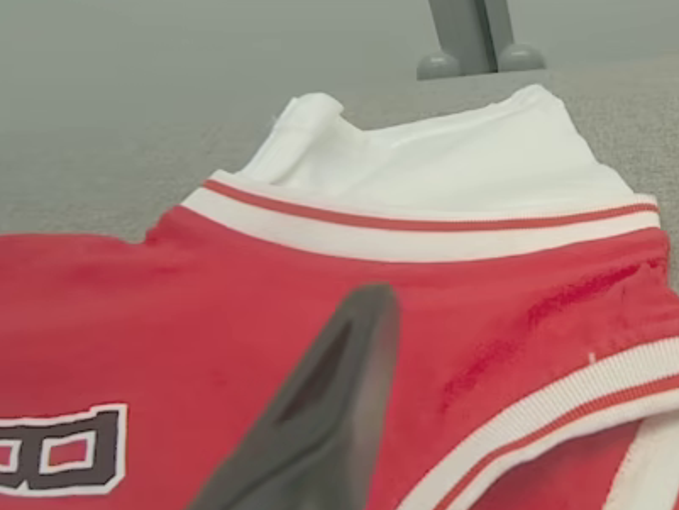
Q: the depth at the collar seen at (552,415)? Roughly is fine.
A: 181mm
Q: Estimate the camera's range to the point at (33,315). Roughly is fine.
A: 280mm
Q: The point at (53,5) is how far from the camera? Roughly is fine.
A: 793mm
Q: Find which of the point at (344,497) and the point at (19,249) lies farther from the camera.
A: The point at (19,249)
